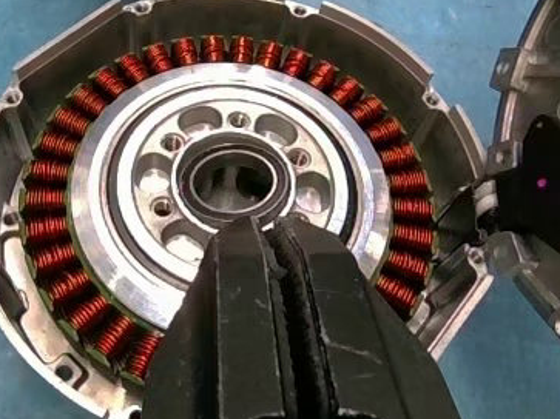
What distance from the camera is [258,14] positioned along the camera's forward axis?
13.5cm

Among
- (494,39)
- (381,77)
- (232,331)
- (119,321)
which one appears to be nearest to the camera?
(232,331)

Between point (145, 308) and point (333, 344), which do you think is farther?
point (145, 308)

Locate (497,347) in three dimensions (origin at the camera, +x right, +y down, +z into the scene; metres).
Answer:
(0.049, 0.032, 0.150)

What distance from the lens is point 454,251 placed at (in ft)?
0.396

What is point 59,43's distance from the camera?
11.6cm

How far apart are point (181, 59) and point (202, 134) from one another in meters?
0.022

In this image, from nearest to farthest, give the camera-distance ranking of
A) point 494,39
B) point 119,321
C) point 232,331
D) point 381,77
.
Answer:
point 232,331 < point 119,321 < point 381,77 < point 494,39

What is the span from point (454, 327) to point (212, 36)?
77 millimetres

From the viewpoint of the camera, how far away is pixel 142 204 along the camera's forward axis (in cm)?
11.0

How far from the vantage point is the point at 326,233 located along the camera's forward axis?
0.089 metres

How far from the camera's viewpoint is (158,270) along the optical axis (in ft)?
0.347

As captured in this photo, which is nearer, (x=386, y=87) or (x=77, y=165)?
(x=77, y=165)

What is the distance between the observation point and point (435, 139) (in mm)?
131

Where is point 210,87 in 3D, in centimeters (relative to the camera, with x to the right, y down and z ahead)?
(-1.4, -2.5, 12.5)

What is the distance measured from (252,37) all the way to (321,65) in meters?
0.017

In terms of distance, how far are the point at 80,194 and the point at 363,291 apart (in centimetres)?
6.0

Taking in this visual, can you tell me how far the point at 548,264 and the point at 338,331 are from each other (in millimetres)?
53

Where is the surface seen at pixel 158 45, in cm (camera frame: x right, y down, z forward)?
(-2.6, -3.6, 12.9)

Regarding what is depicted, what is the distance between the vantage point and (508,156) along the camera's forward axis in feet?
0.376

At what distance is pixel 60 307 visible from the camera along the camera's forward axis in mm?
102

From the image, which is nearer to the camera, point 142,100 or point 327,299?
point 327,299
